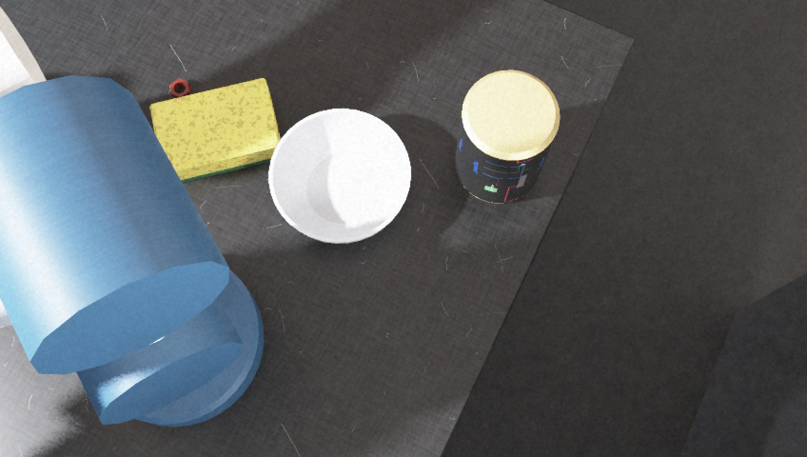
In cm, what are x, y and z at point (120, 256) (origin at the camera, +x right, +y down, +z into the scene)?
(-12.8, 1.3, 39.8)

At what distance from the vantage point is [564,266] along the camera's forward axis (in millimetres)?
1362

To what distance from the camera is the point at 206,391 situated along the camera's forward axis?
0.677 meters

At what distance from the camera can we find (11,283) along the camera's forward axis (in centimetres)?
40.6

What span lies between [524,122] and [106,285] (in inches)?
14.31

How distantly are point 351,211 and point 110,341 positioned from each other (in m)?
0.329

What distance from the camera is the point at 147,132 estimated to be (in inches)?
17.94

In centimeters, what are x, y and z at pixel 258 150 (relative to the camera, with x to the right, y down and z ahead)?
(-12.2, -6.5, 74.0)

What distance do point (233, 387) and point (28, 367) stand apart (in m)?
0.180

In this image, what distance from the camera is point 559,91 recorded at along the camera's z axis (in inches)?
30.96

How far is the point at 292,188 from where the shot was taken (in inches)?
29.43

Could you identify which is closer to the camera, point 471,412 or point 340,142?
point 340,142

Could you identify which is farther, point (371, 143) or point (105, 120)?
point (371, 143)

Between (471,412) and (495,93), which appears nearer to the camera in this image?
(495,93)

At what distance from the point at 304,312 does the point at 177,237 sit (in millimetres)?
319

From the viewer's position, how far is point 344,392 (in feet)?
2.332

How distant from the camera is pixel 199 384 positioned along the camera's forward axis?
63.2cm
